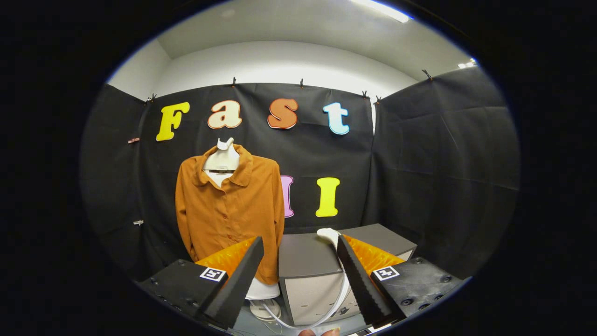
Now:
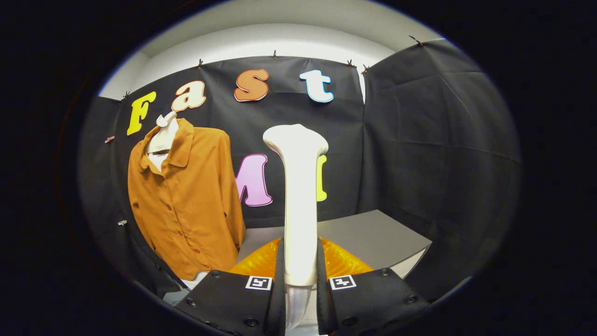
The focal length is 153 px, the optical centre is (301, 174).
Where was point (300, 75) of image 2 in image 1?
[323, 108]
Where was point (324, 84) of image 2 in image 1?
[342, 117]
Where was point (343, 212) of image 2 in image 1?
[350, 224]
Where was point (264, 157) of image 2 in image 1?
[290, 179]
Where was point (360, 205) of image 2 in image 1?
[364, 219]
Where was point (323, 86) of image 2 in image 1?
[342, 118]
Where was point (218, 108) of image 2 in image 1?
[253, 131]
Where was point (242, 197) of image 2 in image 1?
hidden
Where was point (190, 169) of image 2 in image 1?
[250, 188]
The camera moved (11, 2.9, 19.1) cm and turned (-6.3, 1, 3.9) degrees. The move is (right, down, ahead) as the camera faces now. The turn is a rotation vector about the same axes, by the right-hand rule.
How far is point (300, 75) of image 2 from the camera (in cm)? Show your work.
In image 1: (323, 108)
Lens distortion: too large to triangulate
Estimated depth ≈ 76.0 cm
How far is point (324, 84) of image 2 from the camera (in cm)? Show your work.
In image 1: (342, 117)
Lens distortion: too large to triangulate
Estimated depth ≈ 81.2 cm
